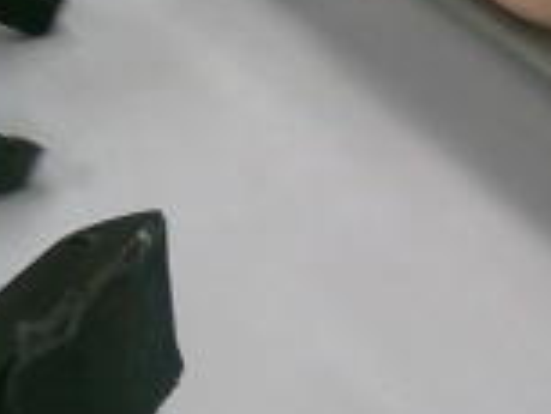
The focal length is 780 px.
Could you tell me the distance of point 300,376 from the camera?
0.23 meters

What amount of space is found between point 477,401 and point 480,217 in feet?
0.20

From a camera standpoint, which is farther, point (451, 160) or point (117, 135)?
point (117, 135)

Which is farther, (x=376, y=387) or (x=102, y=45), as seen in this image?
(x=102, y=45)

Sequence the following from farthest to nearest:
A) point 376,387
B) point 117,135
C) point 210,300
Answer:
point 117,135 > point 210,300 > point 376,387

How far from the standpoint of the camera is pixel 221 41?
1.040ft

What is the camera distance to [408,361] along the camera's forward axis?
8.77 inches

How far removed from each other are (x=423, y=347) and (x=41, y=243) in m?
0.13

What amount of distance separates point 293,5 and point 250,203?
3.81 inches

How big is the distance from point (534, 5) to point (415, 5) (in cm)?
5.6

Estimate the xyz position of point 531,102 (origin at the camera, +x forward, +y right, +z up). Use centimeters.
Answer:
(26.4, 9.0, 3.7)

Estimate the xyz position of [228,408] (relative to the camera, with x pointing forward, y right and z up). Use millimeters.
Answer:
(229, -12, -58)

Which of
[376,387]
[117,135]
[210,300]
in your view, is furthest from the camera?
[117,135]

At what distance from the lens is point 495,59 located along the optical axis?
0.28 m

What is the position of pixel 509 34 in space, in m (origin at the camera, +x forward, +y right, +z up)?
(0.276, 0.086, 0.063)

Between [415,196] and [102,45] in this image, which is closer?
[415,196]

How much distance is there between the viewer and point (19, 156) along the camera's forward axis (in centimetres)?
27.6

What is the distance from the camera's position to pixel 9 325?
0.244 ft

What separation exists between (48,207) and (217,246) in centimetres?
6.4

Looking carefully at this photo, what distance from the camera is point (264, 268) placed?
0.25 m

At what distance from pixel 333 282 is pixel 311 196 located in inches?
1.35

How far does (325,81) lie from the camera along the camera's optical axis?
292mm

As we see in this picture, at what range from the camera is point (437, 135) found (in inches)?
10.49
